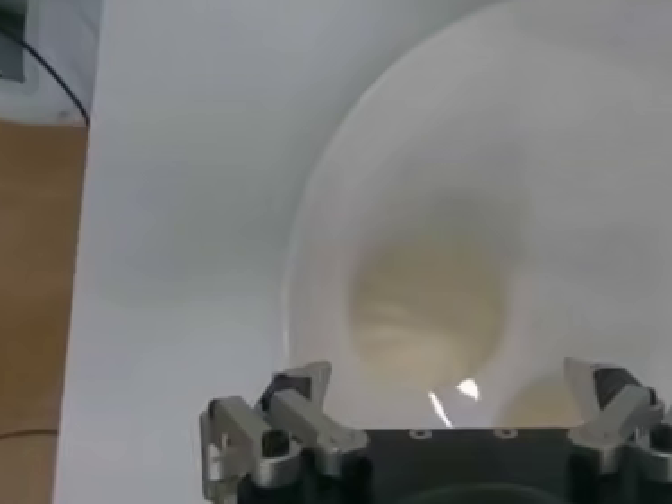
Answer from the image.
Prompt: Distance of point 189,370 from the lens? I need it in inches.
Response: 12.4

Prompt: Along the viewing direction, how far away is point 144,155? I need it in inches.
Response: 12.1

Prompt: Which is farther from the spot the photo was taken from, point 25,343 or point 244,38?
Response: point 25,343

